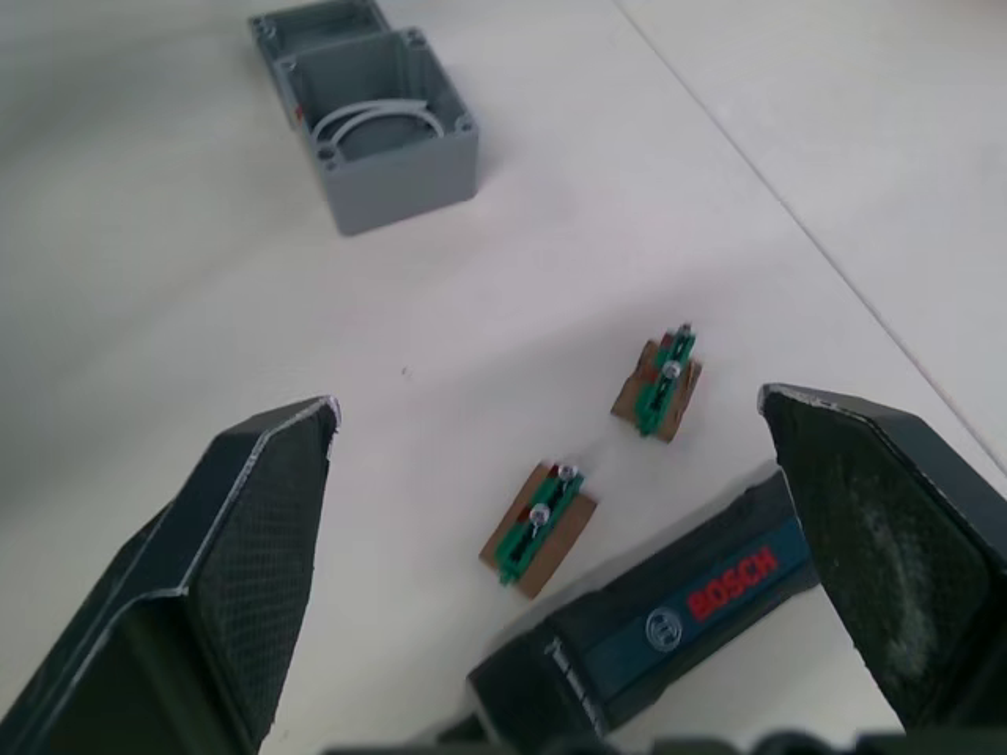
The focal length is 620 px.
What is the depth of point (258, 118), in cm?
30.0
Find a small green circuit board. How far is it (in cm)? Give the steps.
Position in the image: (554, 496)
Edge pixels: (500, 575), (573, 468)
Size in pixels = √((573 − 500)² + (575 − 468)²) = 130 px
Real size ≈ 4.4 cm
Distance from the camera = focal length × real size ÷ size in pixels = 620 × 4.4 ÷ 130 = 21.0 cm
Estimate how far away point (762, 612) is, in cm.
19.6
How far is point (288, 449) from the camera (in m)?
0.081
